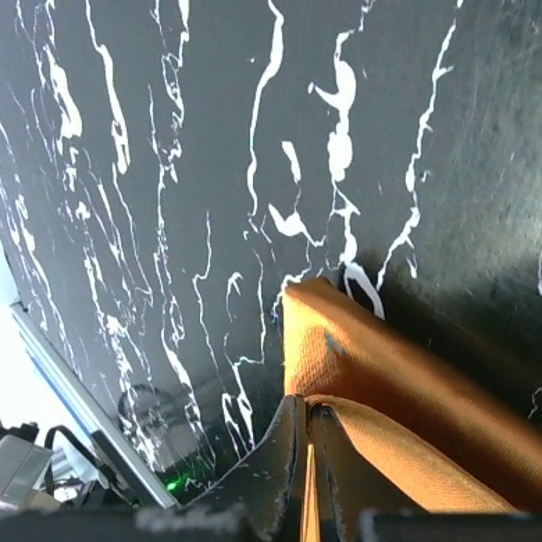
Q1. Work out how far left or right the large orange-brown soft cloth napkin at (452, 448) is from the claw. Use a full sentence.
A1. The side offset from the fingertips to the large orange-brown soft cloth napkin at (452, 448) works out to 1.4 inches to the right.

